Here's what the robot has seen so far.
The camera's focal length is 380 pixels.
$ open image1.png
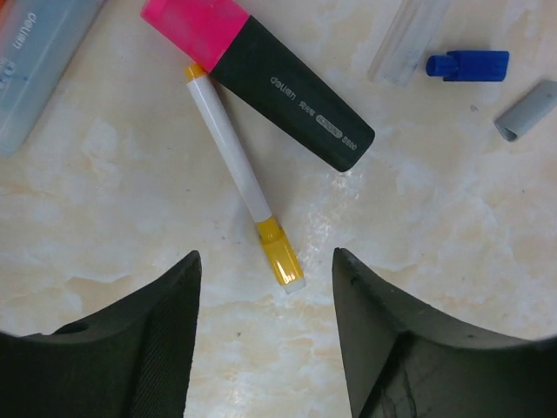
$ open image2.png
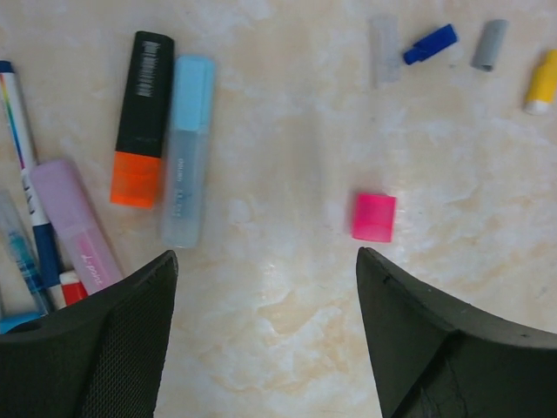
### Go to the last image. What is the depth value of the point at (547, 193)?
0.270 meters

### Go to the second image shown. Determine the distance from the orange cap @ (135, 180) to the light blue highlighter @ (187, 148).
0.037 meters

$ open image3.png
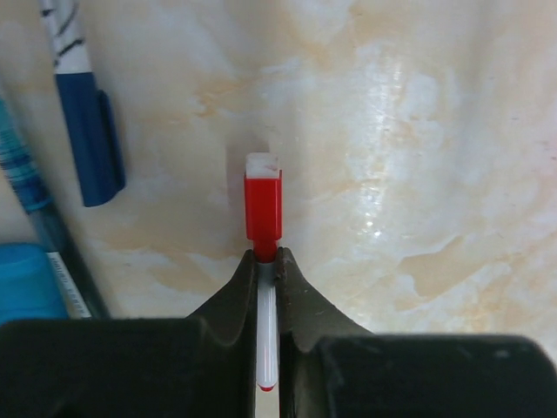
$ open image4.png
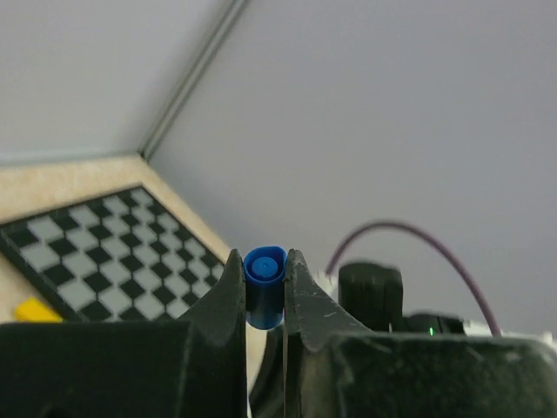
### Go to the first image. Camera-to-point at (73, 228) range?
0.170 meters

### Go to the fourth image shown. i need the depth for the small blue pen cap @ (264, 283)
0.121 meters

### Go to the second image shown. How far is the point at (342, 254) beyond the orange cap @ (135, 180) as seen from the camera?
0.035 meters

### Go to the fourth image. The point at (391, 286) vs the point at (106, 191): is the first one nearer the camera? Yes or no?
yes

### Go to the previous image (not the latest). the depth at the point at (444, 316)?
0.185 meters

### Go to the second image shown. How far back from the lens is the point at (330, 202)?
0.255 meters

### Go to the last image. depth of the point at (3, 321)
0.418 meters

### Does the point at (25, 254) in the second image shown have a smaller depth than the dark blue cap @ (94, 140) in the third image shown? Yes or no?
no

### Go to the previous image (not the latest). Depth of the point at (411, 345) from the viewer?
0.034 meters

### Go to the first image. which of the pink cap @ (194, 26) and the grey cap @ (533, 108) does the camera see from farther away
the grey cap

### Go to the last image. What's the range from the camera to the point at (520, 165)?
0.662 meters

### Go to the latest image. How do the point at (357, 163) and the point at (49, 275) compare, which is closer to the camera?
the point at (49, 275)

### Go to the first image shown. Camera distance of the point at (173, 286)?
0.103 meters

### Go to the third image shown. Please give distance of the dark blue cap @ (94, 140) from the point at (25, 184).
0.027 meters

